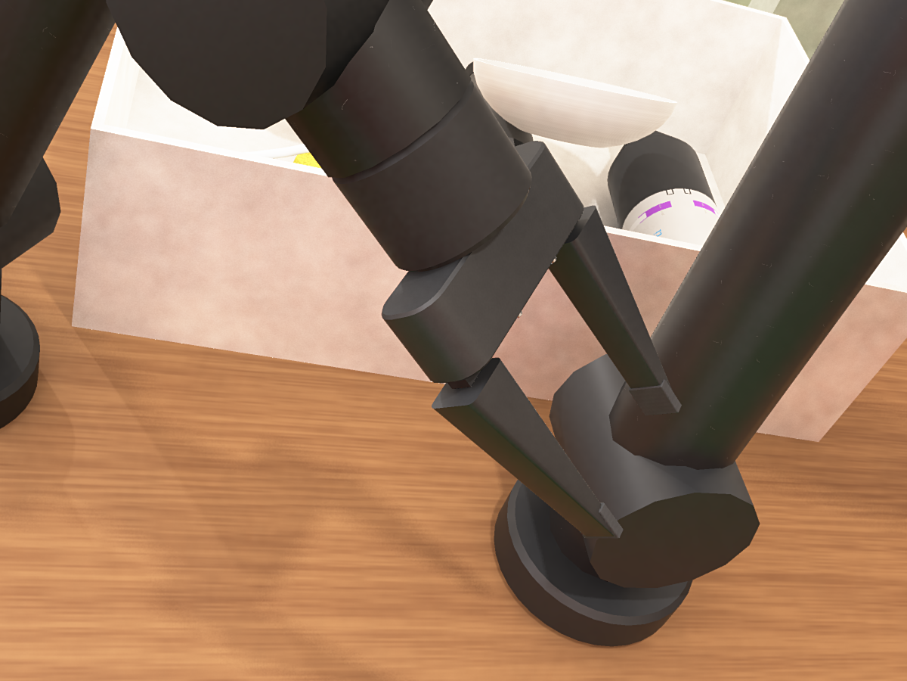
### the depth at the bowl located at <569, 105>?
83.7cm

### Give me the direct distance from the bowl located at <569, 105> to point <518, 592>.
36.5cm

### Give the depth of point <588, 187> relative to the camera.
107.9cm

### Camera-to-point <328, 592> range?
68.3cm

### depth of point <738, 593>
78.3cm

### What's the z-distance of point <809, 29> from the camera?
198.3cm

### please estimate depth for point <629, 215>
97.5cm

### Give the depth of point <77, 397> relative to the camera.
72.6cm

